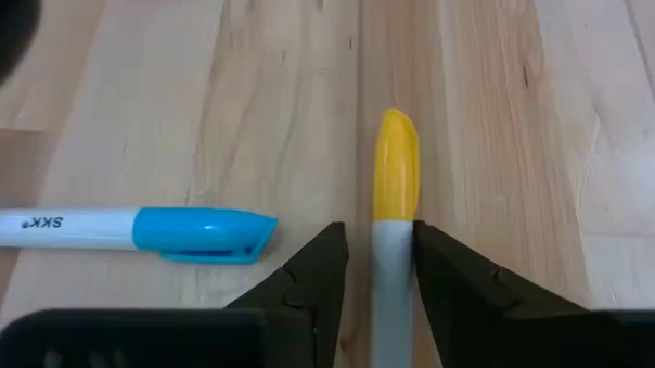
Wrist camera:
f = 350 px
Prompt: What's the move from fingertips to the white barrel @ x=393, y=274, per gripper axis?
Response: right: 2 mm / down: 4 mm / back: 12 mm

Prompt: Please identify which of the blue-capped marker @ x=201, y=230 and the yellow-capped marker @ x=396, y=166 is closest to the gripper fingertips.
A: the blue-capped marker
B: the yellow-capped marker
Response: B: the yellow-capped marker

